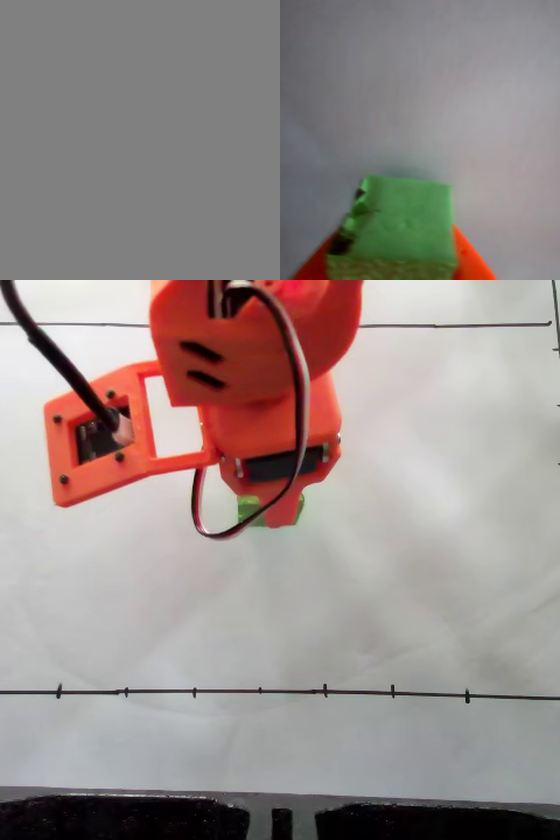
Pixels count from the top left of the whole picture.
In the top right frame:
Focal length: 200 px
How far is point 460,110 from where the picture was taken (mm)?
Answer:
67mm
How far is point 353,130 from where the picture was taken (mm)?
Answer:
72mm
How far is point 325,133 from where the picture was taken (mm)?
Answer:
73mm
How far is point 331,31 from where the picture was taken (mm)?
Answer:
63mm
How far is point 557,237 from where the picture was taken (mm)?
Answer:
77mm
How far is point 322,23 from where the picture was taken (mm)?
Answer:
63mm
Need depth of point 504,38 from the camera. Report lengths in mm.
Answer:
60mm
